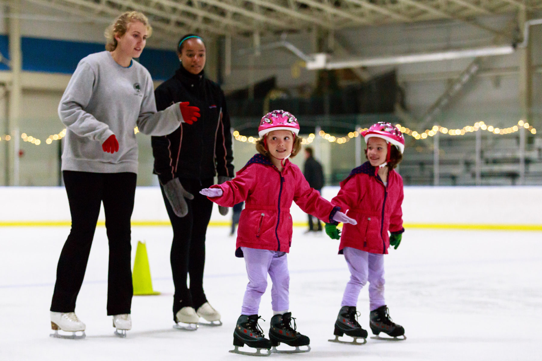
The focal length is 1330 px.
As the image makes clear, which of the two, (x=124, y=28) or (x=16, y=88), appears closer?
(x=124, y=28)

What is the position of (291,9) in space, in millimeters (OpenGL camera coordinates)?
(498, 4137, -32031)

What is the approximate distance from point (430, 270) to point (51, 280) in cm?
303

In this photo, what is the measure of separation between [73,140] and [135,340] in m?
0.83

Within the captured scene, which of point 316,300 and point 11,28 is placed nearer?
point 316,300

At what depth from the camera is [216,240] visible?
52.1ft

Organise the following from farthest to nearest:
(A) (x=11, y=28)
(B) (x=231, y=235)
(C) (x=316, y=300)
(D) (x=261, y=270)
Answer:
(A) (x=11, y=28)
(B) (x=231, y=235)
(C) (x=316, y=300)
(D) (x=261, y=270)

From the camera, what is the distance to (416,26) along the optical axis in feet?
112

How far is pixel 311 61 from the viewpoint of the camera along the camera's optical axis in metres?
34.4

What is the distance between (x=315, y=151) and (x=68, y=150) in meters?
15.8

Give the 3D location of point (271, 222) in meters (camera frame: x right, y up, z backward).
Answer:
(0.00, -0.16, -4.93)

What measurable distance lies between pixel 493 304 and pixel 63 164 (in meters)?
2.85

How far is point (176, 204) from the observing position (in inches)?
220

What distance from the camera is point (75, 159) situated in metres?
5.25

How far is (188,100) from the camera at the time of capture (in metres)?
5.85

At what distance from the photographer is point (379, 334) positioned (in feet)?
18.3

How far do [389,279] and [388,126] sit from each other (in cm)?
366

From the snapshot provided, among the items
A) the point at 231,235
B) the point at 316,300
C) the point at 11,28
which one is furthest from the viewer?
the point at 11,28

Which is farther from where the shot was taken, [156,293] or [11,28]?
[11,28]

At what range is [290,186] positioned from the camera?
5.08 m

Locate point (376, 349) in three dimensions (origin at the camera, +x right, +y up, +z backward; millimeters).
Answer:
(400, -642, -5043)

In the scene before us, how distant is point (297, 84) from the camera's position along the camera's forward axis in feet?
121

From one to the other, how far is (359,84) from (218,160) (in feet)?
92.2
